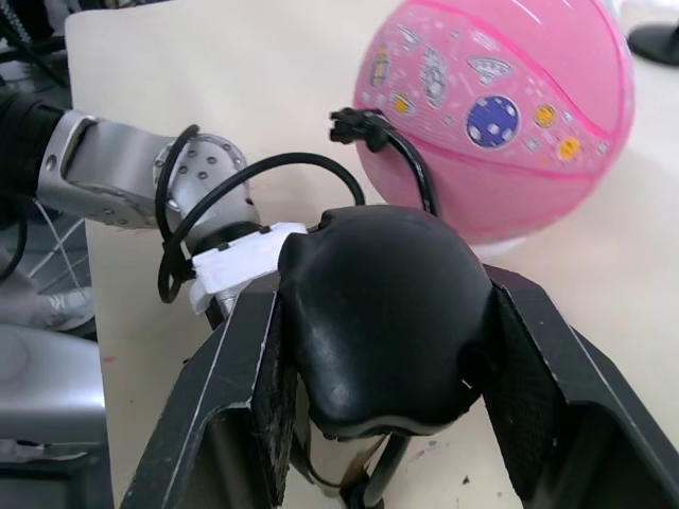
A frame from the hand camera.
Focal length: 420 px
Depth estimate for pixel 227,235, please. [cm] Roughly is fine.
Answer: 24 cm
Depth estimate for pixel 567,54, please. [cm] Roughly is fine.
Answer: 21 cm
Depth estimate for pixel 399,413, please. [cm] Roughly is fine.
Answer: 7 cm
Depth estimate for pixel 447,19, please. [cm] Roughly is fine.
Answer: 23 cm
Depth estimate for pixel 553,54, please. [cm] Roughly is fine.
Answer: 21 cm
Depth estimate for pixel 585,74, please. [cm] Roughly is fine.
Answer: 21 cm
